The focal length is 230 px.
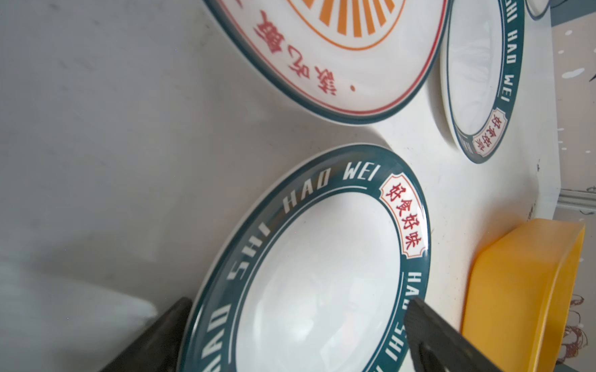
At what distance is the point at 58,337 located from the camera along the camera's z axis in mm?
73

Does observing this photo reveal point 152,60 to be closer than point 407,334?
Yes

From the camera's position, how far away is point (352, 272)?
0.488 feet

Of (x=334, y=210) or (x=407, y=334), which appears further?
(x=334, y=210)

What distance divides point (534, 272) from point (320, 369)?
0.864 ft

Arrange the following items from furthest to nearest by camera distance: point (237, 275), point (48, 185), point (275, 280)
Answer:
point (275, 280), point (237, 275), point (48, 185)

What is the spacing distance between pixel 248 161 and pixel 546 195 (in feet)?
2.564

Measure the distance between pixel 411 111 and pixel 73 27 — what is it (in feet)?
0.607

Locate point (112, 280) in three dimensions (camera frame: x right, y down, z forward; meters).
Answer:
(-0.065, 0.031, 0.080)

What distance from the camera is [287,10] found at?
0.316ft

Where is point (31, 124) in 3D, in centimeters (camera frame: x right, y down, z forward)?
(-7.4, -1.6, 6.2)

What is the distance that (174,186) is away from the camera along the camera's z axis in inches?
3.40

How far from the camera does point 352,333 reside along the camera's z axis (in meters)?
0.158

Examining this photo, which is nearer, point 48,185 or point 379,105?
point 48,185

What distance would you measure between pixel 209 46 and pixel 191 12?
0.011 m

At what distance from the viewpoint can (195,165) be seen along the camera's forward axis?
8.9 cm

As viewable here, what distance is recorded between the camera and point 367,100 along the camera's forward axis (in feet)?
0.398

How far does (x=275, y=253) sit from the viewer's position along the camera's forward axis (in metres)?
0.112

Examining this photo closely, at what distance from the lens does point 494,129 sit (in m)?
0.245

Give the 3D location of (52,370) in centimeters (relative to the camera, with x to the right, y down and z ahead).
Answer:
(-7.8, 5.5, 7.3)

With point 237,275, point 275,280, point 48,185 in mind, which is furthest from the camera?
point 275,280

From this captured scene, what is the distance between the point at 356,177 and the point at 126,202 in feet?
0.349

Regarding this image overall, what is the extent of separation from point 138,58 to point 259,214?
65mm
